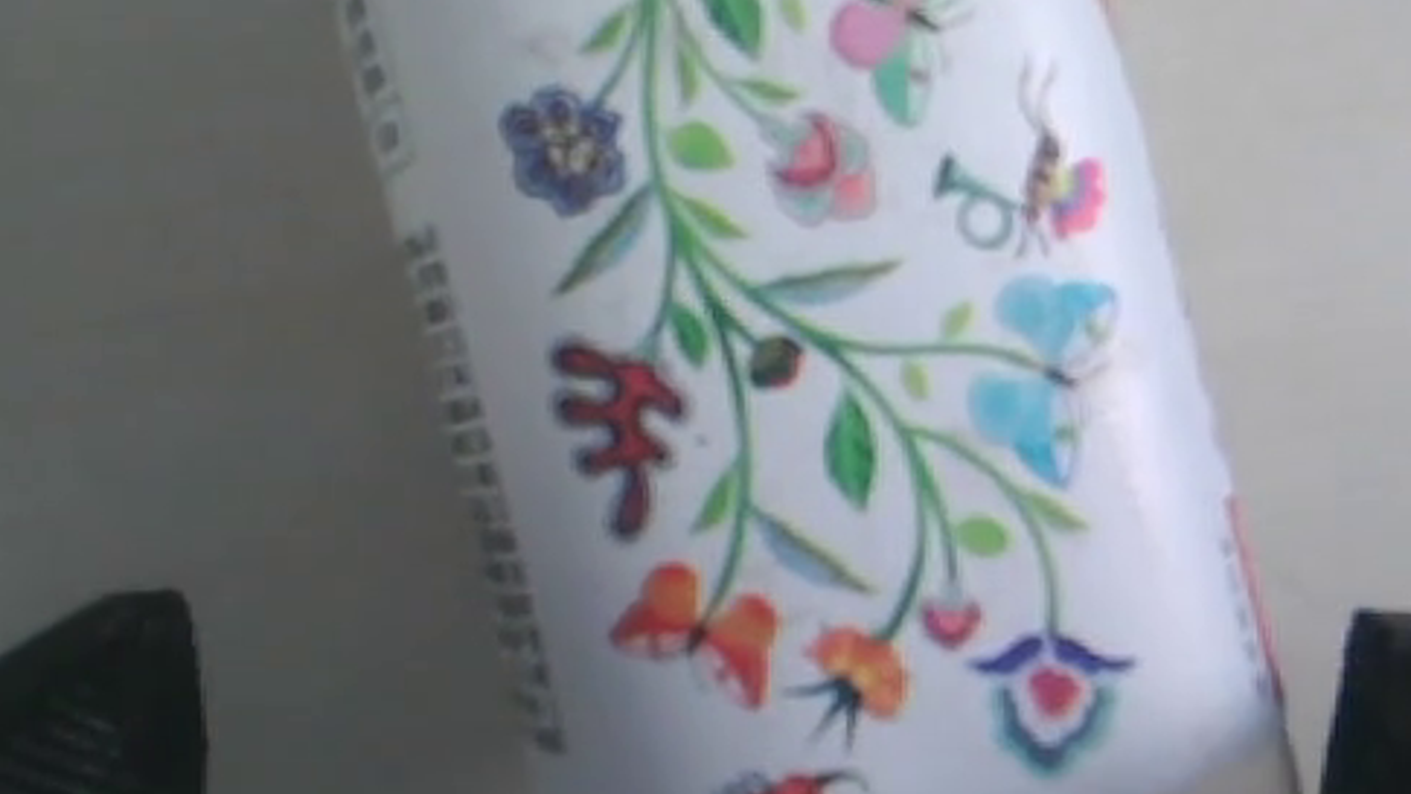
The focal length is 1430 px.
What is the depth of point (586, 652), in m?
0.102
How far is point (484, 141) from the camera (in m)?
0.100
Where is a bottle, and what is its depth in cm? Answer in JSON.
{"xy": [760, 149], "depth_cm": 9.9}
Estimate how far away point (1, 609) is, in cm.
14.9
